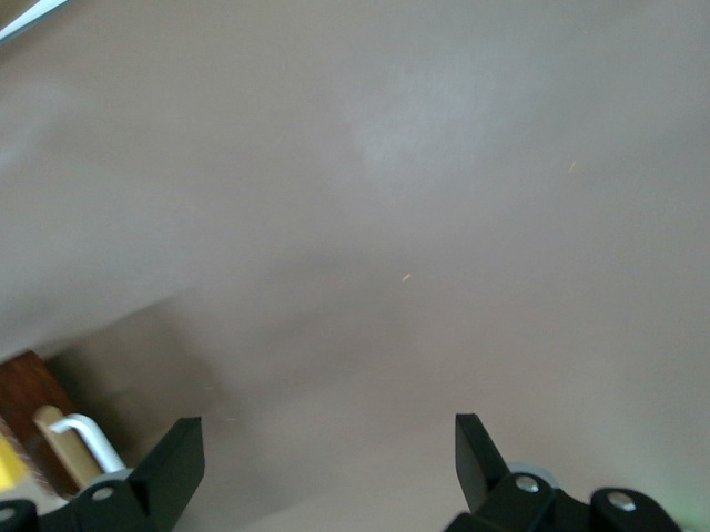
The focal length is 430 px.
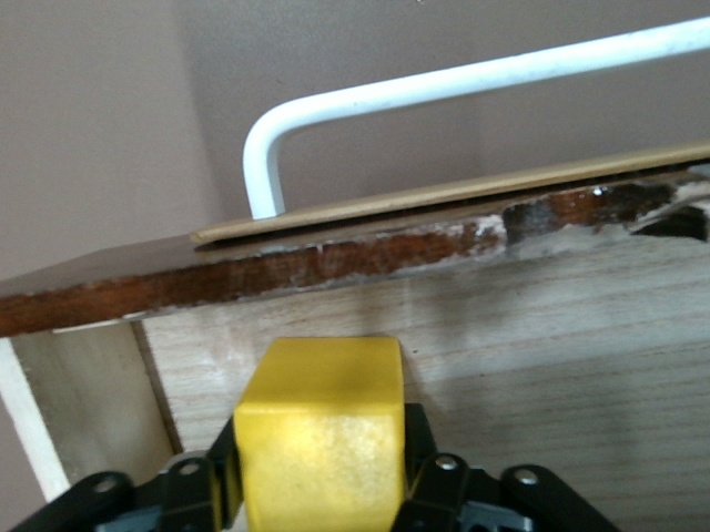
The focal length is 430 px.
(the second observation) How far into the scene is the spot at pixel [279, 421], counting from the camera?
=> Around 0.123 m
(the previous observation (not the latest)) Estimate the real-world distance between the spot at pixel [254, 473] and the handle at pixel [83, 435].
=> Around 0.253 m
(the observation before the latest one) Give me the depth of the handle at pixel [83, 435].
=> Around 0.444 m
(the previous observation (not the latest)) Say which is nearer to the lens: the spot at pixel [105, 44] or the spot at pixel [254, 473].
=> The spot at pixel [105, 44]
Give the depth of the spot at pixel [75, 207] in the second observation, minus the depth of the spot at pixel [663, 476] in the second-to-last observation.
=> -0.331 m
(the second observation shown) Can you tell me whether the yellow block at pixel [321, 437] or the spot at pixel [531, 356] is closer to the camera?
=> The yellow block at pixel [321, 437]
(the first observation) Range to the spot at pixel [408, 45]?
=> Around 0.508 m
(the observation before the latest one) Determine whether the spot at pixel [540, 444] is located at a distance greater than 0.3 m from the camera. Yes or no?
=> Yes
